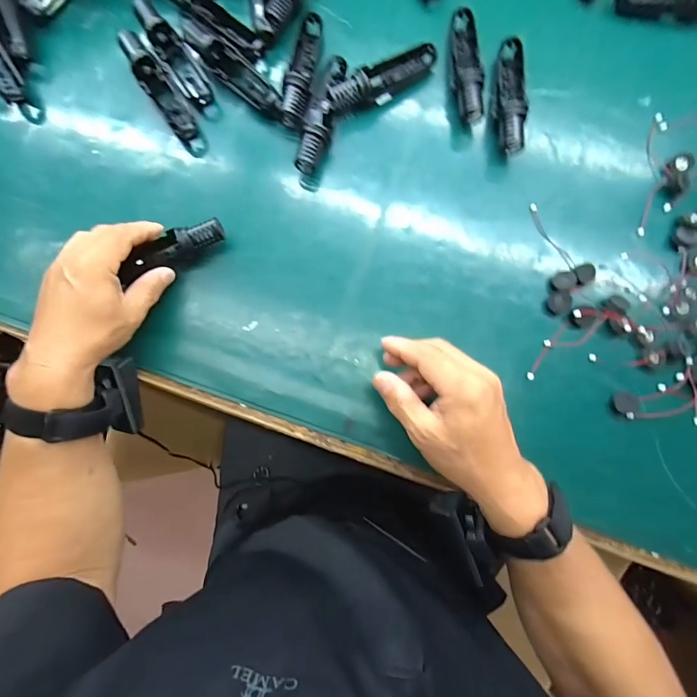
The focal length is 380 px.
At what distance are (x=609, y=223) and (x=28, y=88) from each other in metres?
0.630

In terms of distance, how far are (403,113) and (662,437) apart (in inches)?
16.20

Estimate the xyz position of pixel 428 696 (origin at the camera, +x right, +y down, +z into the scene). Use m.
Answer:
(0.048, 0.209, 0.225)

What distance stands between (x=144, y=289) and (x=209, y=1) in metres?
0.314

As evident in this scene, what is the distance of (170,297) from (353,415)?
21.4 cm

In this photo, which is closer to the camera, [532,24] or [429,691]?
[429,691]

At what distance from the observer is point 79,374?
299 millimetres

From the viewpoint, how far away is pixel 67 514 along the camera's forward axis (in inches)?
11.93

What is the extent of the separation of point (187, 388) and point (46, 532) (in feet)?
0.495

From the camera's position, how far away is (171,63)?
402mm

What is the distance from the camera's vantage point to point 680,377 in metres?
0.359

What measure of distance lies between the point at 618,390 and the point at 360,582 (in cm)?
29.5

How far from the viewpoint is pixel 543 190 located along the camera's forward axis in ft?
1.256

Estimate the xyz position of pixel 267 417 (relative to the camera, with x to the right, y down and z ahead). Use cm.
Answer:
(-7.9, 6.7, 36.4)

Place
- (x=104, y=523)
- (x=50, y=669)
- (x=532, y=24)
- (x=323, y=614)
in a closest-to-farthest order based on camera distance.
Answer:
(x=50, y=669) → (x=323, y=614) → (x=104, y=523) → (x=532, y=24)

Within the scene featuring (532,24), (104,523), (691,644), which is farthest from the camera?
(691,644)

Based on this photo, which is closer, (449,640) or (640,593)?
(449,640)

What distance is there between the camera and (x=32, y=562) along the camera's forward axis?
29.0 centimetres

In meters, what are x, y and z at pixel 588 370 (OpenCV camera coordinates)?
(0.233, 0.022, 0.365)

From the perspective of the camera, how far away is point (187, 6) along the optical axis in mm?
381

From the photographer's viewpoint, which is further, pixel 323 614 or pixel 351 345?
pixel 351 345

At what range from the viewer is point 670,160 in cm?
37.7

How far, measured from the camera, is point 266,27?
0.385 m
